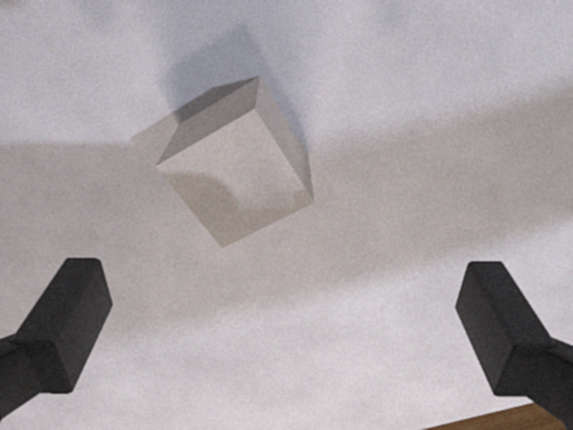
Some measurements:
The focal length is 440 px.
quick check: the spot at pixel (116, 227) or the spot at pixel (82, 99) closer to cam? spot at pixel (82, 99)
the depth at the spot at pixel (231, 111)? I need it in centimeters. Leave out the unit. 18.7
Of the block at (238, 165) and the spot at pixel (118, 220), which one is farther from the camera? spot at pixel (118, 220)
